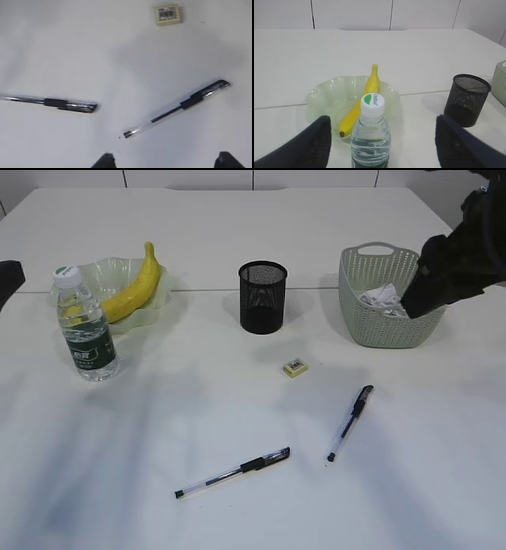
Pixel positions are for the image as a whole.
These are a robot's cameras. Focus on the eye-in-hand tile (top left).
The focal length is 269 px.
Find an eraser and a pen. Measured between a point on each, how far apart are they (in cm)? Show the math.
Eraser: at (169, 13), depth: about 35.5 cm
Pen: at (176, 109), depth: about 34.8 cm
Offset in the image plane: about 12.6 cm
Depth offset = 35.5 - 34.8 = 0.7 cm
Distance = sqrt(offset in the image plane^2 + depth offset^2) = sqrt(12.6^2 + 0.7^2) = 12.6 cm
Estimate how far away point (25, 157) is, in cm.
35.5
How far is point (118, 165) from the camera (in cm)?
34.8
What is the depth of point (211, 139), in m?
0.34
